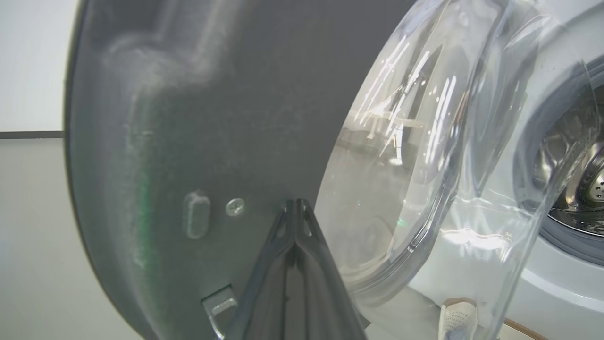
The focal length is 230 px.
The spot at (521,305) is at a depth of 404 millimetres.
